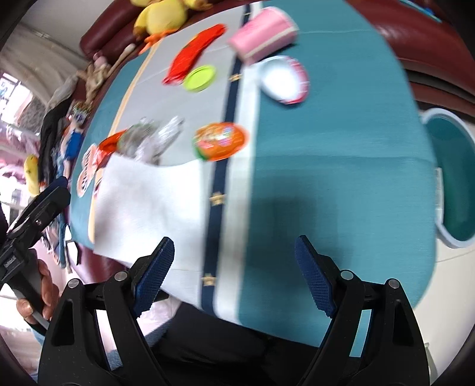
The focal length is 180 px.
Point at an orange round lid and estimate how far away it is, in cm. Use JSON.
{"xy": [221, 141], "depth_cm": 19.2}
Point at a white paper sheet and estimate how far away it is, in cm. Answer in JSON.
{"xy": [148, 202], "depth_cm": 20.2}
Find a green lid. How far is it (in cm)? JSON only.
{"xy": [199, 77], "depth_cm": 25.9}
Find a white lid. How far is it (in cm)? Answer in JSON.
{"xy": [283, 79], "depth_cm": 17.4}
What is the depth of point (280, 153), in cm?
17.9
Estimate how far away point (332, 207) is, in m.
0.147
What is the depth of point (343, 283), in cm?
6.5
